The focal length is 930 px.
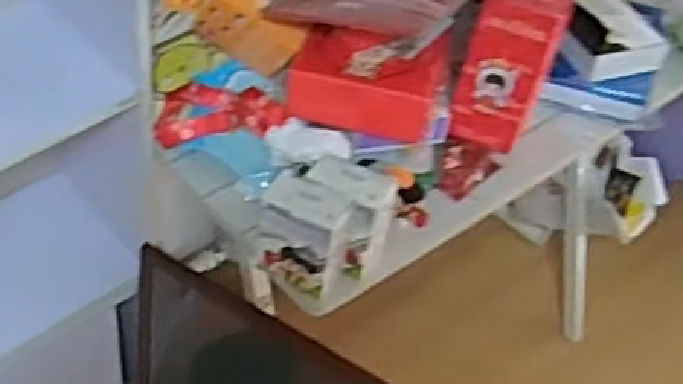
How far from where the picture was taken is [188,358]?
1353mm

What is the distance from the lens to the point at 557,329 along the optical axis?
1.890 metres

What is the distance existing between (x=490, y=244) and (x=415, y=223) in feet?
2.899

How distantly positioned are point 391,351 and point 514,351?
0.232 m

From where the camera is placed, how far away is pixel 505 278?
1915mm

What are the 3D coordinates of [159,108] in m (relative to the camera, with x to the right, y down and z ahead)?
(-0.217, -0.099, 1.093)

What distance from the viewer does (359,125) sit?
3.418ft

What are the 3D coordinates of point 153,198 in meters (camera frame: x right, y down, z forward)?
(-0.357, 0.014, 1.743)

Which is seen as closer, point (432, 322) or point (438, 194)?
point (438, 194)

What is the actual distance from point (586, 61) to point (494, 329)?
0.808 meters

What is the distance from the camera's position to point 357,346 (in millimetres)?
1875

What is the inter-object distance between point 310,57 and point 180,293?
43.3 centimetres

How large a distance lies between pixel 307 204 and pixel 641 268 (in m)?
1.151

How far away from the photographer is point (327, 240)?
3.022 feet

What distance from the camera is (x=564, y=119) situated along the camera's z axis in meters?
1.230

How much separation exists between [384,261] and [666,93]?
501mm

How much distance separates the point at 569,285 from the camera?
175.1 centimetres

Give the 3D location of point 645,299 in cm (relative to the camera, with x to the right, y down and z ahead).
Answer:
(55.0, 19.6, 188.7)

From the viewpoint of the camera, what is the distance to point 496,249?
1.927 m
